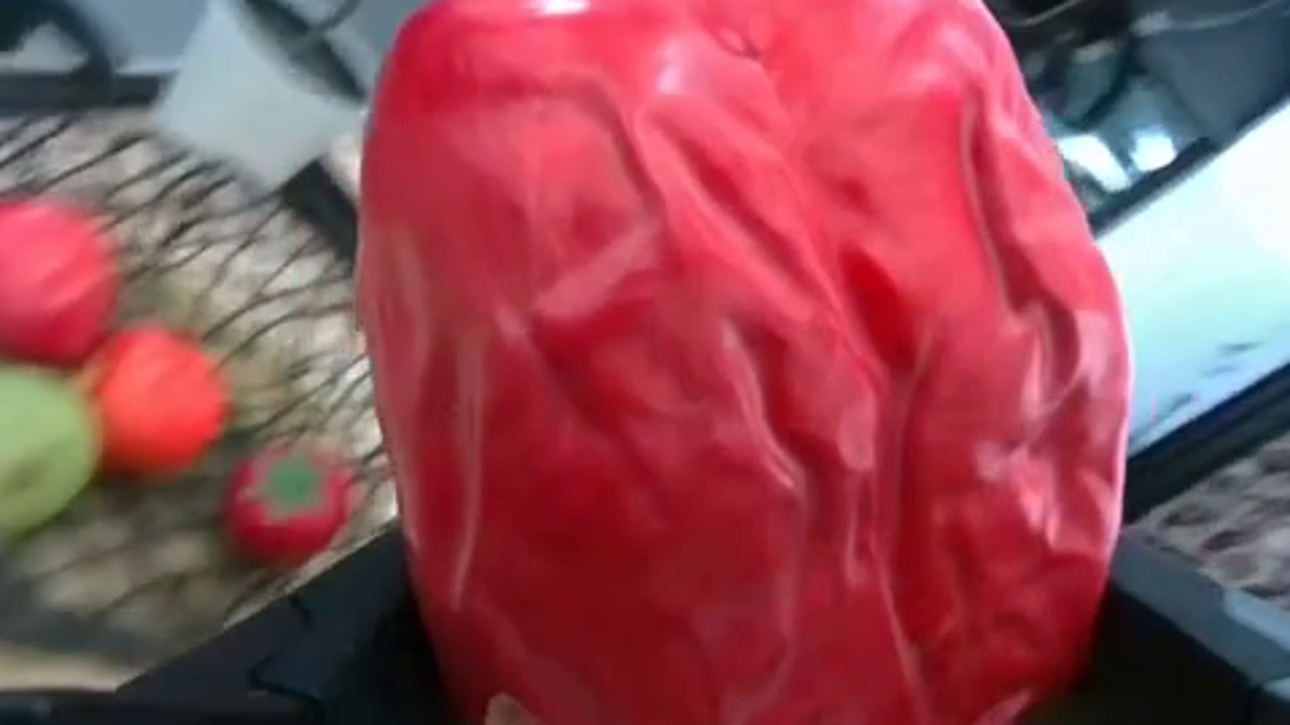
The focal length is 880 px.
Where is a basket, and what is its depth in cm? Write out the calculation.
Location: (122, 583)
Opposite edges: (78, 113), (103, 660)
Apparent size = sqrt((103 - 78)^2 + (660 - 113)^2) = 548 px
Actual size: about 27.7 cm
Depth = focal length * actual size / apparent size = 880 * 27.7 / 548 = 44.5 cm
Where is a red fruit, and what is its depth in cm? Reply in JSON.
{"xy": [20, 281], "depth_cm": 39.5}
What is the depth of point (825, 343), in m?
0.07
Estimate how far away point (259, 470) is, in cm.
46.8
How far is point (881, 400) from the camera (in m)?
0.07
